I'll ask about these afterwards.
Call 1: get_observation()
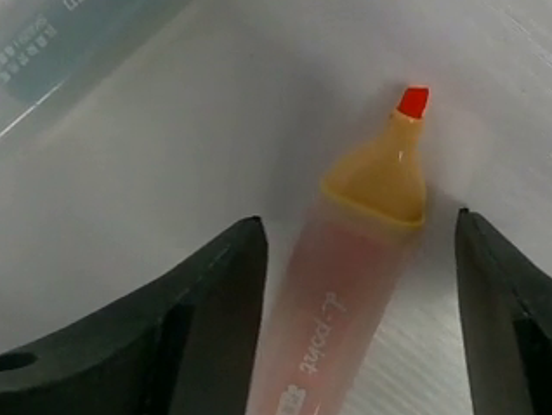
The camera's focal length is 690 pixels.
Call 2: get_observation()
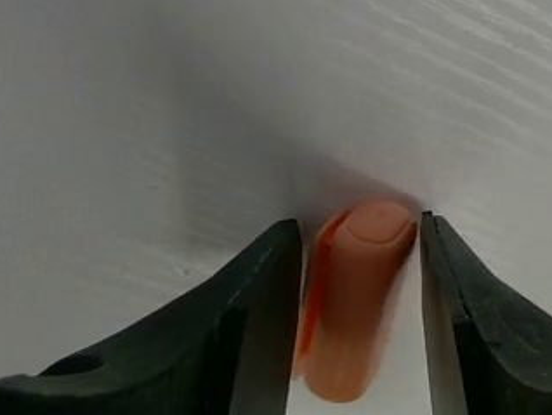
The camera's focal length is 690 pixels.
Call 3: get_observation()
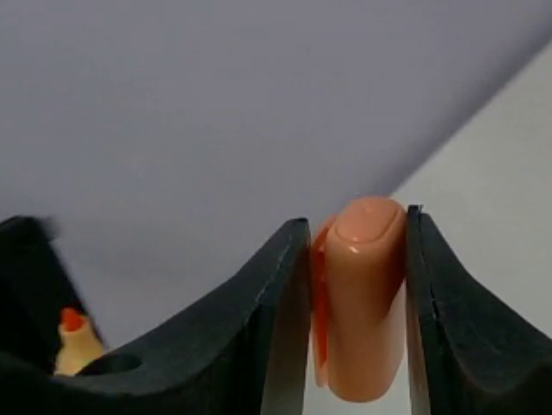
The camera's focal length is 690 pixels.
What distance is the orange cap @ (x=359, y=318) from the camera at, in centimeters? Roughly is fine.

14

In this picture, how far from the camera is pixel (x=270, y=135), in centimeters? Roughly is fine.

70

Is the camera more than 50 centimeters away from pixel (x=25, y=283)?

No

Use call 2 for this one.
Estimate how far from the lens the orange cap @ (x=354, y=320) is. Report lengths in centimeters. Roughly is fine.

15

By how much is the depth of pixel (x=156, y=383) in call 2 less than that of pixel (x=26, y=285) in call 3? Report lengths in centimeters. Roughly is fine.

20

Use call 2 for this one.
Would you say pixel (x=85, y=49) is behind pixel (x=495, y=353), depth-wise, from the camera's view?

Yes

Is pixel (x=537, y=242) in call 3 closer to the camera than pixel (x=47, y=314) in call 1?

No

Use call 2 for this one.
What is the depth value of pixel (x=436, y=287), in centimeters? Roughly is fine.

11

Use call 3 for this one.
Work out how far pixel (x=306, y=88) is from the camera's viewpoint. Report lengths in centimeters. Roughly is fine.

68

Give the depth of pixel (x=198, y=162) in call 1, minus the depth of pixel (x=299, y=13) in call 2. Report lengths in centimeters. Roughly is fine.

3

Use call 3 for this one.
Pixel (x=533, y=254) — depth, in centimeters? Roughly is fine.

54

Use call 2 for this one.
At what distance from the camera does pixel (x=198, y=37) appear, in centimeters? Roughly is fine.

13

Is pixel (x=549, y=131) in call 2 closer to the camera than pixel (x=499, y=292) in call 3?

Yes

